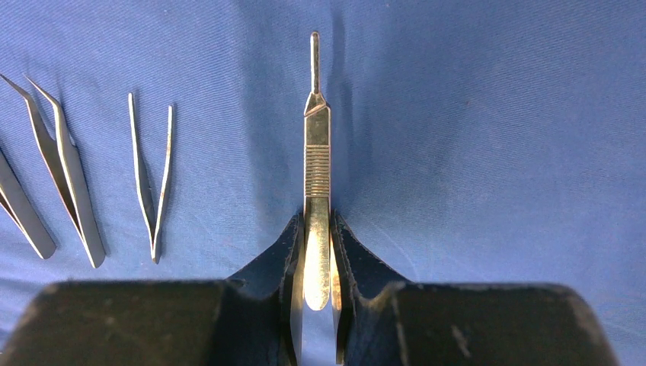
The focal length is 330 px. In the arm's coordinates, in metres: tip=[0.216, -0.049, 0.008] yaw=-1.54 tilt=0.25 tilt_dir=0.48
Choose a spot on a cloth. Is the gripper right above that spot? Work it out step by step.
Cloth: at (485, 91)
Going straight down, the gripper lands at: (317, 221)
Error right in the image ≈ 0.054 m
Error up in the image ≈ 0.064 m
Image right, in the arm's axes = (cos(yaw), sin(yaw)) = (cos(-1.54), sin(-1.54)) = (0.031, -1.000)
Image up, in the arm's axes = (-sin(yaw), cos(yaw)) = (1.000, 0.031)
Move = error right × image right + error up × image up = 0.054 × (0.031, -1.000) + 0.064 × (1.000, 0.031) = (0.066, -0.052) m
New position = tip + move = (0.216, -0.049) + (0.066, -0.052) = (0.282, -0.101) m
Distance to move = √(0.066² + (-0.052)²) = 0.084 m
Lined up (within 0.02 m)? 0.084 ≥ 0.02, so no
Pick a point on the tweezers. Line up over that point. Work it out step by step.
Tweezers: at (59, 152)
Going straight down, the gripper lands at: (317, 221)
Error right in the image ≈ -0.105 m
Error up in the image ≈ 0.033 m
Image right, in the arm's axes = (cos(yaw), sin(yaw)) = (cos(-1.54), sin(-1.54)) = (0.031, -1.000)
Image up, in the arm's axes = (-sin(yaw), cos(yaw)) = (1.000, 0.031)
Move = error right × image right + error up × image up = -0.105 × (0.031, -1.000) + 0.033 × (1.000, 0.031) = (0.030, 0.106) m
New position = tip + move = (0.216, -0.049) + (0.030, 0.106) = (0.246, 0.057) m
Distance to move = √(0.030² + 0.106²) = 0.110 m
Lined up to begin with (within 0.02 m)? 0.110 ≥ 0.02, so no
